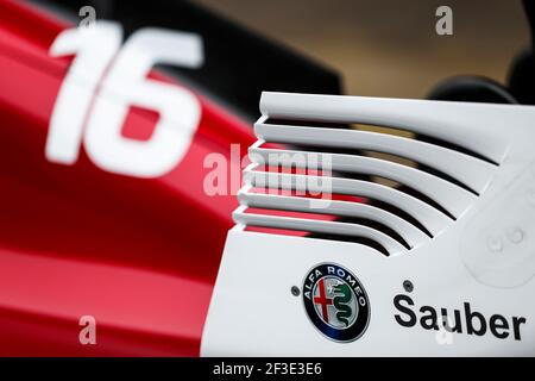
**Question:** How far do you reckon the surface at column 90, row 110 is from the alfa romeo badge seen at column 335, row 303? Answer in a sentence.
**Answer:** Taking depth into account, the surface at column 90, row 110 and the alfa romeo badge seen at column 335, row 303 are 28.8 centimeters apart.

**Question:** How far is the surface at column 334, row 289 located from the surface at column 71, row 107? Answer in a sentence.
**Answer:** In the real scene, the surface at column 334, row 289 and the surface at column 71, row 107 are separated by 29.8 centimeters, point to point.

**Question:** Report the depth value at the alfa romeo badge. Answer in a sentence.
**Answer:** The camera sees the alfa romeo badge at a depth of 104.0 centimeters.

